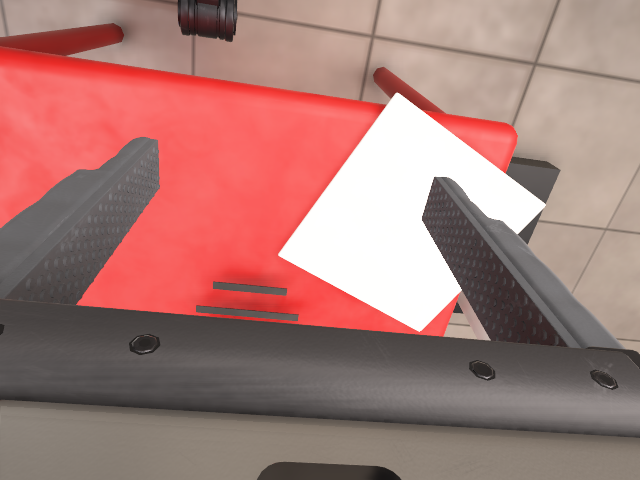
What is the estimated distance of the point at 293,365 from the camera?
0.233 feet

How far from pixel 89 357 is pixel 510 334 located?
0.114 meters

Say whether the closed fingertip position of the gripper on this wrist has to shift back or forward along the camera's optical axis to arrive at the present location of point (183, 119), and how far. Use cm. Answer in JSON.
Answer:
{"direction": "forward", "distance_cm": 13.9}

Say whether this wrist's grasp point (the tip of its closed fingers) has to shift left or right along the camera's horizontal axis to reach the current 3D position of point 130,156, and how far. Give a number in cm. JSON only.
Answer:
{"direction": "left", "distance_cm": 6.4}

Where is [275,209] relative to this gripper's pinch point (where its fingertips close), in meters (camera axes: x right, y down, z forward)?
(-0.030, 0.000, 0.182)

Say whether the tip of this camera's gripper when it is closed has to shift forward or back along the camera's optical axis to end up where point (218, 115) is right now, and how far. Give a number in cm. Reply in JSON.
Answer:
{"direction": "forward", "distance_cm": 13.9}

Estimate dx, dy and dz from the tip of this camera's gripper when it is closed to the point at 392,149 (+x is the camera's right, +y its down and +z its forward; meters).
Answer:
(0.072, -0.048, 0.156)

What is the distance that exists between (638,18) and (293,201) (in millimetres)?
765

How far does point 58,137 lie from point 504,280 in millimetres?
356

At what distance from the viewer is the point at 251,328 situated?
77mm

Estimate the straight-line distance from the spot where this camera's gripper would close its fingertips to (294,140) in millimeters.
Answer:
162

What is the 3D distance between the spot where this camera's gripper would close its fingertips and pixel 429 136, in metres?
0.192

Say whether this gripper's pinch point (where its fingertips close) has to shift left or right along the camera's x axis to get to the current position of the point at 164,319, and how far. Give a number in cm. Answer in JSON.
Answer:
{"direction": "left", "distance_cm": 1.7}

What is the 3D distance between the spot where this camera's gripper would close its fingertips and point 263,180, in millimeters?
174

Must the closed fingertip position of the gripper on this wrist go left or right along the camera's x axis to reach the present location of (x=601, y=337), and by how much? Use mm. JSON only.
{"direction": "right", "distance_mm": 83}

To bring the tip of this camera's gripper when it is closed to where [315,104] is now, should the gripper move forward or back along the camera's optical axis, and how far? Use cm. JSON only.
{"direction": "forward", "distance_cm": 14.2}

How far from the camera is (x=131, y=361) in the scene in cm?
6.7

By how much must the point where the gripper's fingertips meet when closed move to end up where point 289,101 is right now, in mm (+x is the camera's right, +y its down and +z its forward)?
(-14, -83, 139)

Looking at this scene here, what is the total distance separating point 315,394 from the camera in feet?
0.218

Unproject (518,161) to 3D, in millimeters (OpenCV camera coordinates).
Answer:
(384, -152, 830)
